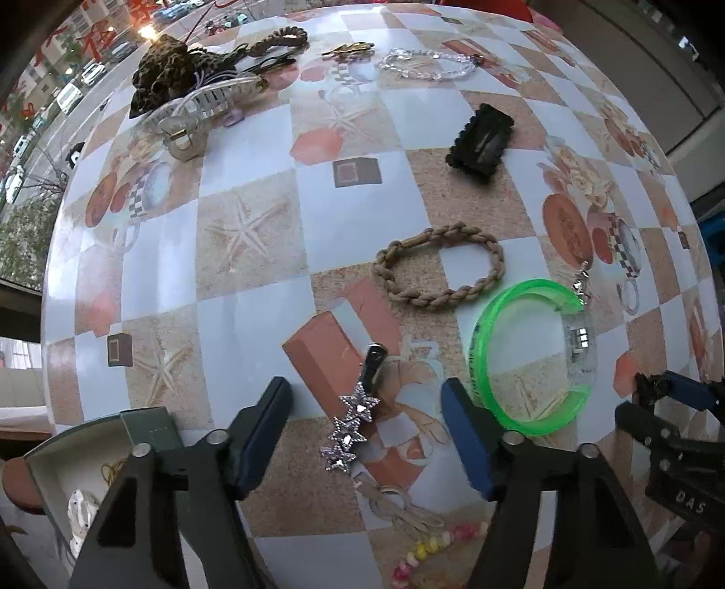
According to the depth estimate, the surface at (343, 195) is 138mm from the camera.
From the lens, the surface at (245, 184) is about 139mm away.
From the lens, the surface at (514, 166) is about 144mm away.
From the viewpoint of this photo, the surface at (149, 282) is 128mm away.
